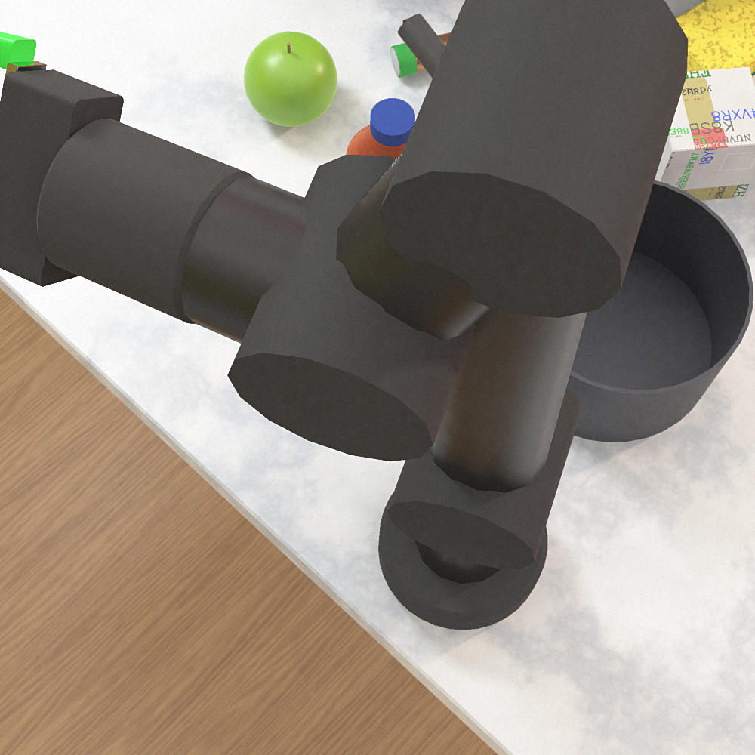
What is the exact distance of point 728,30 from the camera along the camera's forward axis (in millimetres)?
1080

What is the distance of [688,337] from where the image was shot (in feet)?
3.26

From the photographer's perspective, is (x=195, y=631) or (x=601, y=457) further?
(x=195, y=631)

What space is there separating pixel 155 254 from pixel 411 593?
40.5 cm

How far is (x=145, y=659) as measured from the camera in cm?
166.4

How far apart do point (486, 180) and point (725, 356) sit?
20.04 inches

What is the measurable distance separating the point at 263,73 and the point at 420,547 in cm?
38.8

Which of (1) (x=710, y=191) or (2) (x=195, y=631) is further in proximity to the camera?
(2) (x=195, y=631)

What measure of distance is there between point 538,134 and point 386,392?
11.8 cm

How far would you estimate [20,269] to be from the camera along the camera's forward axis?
589mm

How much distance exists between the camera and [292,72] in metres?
1.01

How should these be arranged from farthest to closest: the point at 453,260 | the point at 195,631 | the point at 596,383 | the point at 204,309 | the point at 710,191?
the point at 195,631, the point at 710,191, the point at 596,383, the point at 204,309, the point at 453,260

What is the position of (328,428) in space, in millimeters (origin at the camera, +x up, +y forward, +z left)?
(-21, 549, 20)

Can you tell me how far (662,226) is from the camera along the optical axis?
0.98 metres

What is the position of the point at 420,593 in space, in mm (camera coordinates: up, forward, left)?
(-143, 878, -29)

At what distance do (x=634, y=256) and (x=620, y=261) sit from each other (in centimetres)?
59.7

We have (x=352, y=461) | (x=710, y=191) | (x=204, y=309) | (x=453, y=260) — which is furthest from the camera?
(x=710, y=191)

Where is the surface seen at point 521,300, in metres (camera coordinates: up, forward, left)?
(0.028, 0.483, -0.052)

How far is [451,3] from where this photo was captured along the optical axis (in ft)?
3.68

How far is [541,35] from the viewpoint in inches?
17.39

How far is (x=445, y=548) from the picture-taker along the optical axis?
0.78 meters

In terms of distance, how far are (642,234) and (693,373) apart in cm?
11.2
